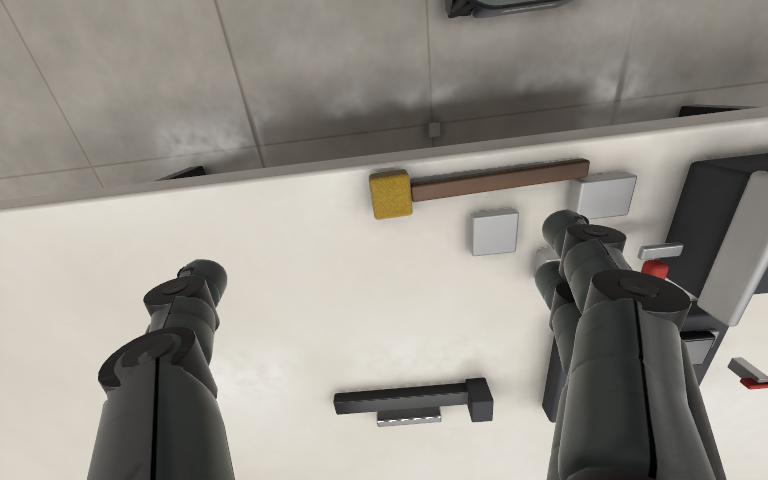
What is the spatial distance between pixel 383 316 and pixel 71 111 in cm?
128.3

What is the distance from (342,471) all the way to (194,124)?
3.540 ft

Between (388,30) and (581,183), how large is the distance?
2.738 feet

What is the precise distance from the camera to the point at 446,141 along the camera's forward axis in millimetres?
1032

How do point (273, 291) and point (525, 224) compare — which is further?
point (273, 291)

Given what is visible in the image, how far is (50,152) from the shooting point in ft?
3.407

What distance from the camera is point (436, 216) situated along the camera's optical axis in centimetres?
33.6

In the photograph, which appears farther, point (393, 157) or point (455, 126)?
point (455, 126)

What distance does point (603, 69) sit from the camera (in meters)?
0.940

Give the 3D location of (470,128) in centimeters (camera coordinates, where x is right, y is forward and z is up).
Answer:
(29.1, 101.4, 37.5)

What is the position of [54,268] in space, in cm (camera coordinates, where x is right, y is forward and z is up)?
(-39.6, 36.3, -3.4)

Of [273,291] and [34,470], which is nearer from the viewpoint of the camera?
[273,291]

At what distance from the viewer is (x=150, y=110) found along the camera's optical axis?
982 millimetres

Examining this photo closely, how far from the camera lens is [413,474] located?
56.5 cm

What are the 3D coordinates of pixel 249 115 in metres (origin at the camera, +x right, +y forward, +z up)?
(-0.442, 0.991, 0.410)

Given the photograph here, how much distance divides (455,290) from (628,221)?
0.208 meters

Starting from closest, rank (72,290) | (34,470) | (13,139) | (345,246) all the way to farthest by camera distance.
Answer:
(345,246) → (72,290) → (34,470) → (13,139)

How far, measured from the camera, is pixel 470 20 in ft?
2.894

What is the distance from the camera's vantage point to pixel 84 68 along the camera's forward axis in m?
0.929

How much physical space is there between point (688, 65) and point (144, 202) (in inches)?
56.76

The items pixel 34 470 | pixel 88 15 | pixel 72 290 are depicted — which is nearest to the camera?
pixel 72 290

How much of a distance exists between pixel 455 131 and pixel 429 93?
0.150 m

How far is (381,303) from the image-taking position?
0.389m
